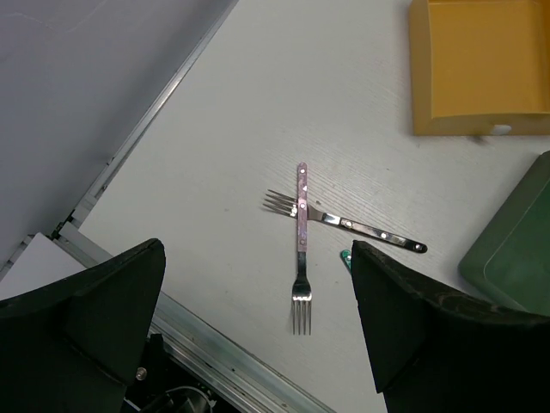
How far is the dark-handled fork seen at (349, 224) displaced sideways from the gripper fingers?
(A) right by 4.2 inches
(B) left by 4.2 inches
(A)
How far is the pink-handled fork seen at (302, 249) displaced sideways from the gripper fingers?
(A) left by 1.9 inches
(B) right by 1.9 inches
(B)
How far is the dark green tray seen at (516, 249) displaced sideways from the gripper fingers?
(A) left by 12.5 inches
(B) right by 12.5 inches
(B)
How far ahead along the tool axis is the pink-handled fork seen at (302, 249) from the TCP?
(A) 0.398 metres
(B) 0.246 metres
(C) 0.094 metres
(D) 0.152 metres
(D)
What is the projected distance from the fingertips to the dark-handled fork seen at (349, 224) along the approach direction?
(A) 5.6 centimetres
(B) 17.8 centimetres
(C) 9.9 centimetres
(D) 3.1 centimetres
(B)
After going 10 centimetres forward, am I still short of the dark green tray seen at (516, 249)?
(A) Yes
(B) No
(A)
